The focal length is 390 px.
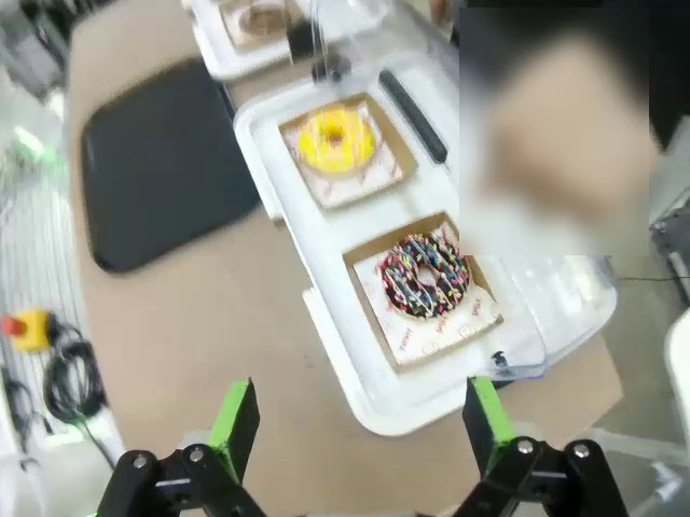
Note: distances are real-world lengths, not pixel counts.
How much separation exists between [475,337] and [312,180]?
10.38 inches

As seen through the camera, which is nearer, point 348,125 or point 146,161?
point 348,125

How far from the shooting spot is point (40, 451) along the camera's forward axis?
0.464 meters

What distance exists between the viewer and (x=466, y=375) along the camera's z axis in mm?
395

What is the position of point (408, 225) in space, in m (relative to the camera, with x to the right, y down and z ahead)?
(0.068, -0.044, 0.418)

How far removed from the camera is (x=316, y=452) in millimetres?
385

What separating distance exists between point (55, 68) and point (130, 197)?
78.96 inches

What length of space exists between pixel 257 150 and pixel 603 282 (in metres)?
0.423

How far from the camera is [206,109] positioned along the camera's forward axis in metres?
0.527

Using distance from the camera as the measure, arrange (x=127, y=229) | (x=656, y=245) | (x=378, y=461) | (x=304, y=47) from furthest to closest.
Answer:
(x=656, y=245)
(x=304, y=47)
(x=127, y=229)
(x=378, y=461)

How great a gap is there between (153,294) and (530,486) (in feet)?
1.519

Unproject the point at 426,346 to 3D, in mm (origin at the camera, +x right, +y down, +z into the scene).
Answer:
(86, 85, 402)

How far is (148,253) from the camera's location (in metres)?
0.462

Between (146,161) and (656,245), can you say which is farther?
(656,245)

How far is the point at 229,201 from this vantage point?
1.560ft

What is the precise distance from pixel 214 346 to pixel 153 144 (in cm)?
32.0

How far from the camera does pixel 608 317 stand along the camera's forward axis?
26.9 centimetres

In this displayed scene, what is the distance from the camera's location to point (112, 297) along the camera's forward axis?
44.6cm

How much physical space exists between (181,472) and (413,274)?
0.331 metres

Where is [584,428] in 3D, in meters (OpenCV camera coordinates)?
(0.285, 0.193, 0.375)

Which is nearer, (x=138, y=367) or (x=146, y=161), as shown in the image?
(x=138, y=367)

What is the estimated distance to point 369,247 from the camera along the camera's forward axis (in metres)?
0.421

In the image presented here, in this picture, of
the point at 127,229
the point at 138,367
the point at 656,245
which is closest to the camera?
the point at 138,367
